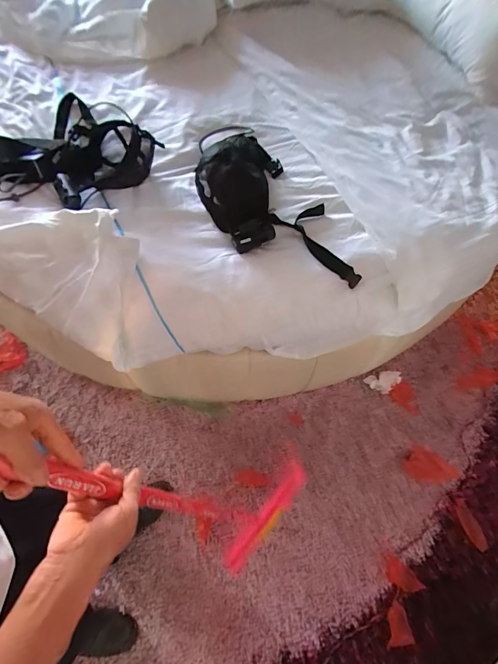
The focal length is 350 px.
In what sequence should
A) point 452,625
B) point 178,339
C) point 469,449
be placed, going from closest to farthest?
point 178,339
point 452,625
point 469,449

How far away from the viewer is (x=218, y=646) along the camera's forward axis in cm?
91.5

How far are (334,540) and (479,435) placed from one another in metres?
0.60

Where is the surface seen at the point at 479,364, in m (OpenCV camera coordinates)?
(0.837, 0.120, 1.276)

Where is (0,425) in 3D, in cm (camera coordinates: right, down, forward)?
(-19.0, 7.2, 26.9)

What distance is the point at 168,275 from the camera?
0.79m

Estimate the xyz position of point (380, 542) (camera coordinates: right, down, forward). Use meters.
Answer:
(0.388, 0.618, 1.030)

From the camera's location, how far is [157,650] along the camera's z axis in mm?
905

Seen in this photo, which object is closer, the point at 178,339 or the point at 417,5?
the point at 178,339

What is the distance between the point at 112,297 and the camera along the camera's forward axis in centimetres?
77.5

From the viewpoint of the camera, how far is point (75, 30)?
101.6cm

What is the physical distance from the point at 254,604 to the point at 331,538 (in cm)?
27.8

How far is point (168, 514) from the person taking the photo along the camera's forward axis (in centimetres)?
105.2

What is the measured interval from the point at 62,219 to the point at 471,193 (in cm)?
99.1

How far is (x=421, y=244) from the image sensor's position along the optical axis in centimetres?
82.4

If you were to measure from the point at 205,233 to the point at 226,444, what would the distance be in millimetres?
673

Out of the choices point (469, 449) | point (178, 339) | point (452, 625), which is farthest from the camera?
point (469, 449)

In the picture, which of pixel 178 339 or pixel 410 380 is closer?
pixel 178 339

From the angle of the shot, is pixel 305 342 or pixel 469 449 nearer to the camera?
pixel 305 342

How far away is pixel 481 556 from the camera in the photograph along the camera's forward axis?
3.308 feet

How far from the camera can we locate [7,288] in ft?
2.77

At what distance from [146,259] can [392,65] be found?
1.03m

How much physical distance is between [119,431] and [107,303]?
1.798 feet
